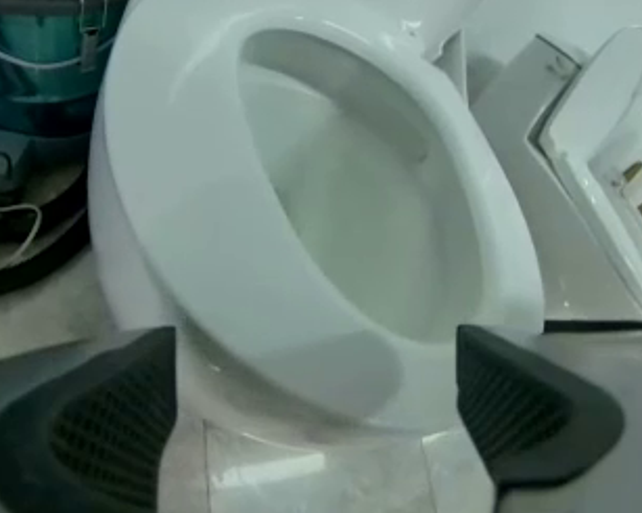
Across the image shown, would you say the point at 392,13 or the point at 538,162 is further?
the point at 538,162

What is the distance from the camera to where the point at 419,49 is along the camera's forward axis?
35.1cm

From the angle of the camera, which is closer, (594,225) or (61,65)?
(61,65)

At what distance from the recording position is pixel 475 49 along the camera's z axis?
2.473ft

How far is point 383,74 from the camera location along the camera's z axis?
320 mm

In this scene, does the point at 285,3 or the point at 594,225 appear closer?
the point at 285,3

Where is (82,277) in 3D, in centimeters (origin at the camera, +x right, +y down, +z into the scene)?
(-36.8, 4.9, 43.3)

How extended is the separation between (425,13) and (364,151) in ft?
0.698

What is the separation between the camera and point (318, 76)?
1.124ft

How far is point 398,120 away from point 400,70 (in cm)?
6.3

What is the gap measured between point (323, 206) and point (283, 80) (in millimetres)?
178

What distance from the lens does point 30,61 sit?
0.265 m

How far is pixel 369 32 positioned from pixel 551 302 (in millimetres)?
734

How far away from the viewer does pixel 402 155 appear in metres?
0.387

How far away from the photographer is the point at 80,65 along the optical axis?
31.7cm

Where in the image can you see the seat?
(153, 191)

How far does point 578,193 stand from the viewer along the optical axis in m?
0.572

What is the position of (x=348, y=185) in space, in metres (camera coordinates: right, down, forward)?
(0.037, -0.095, 0.416)
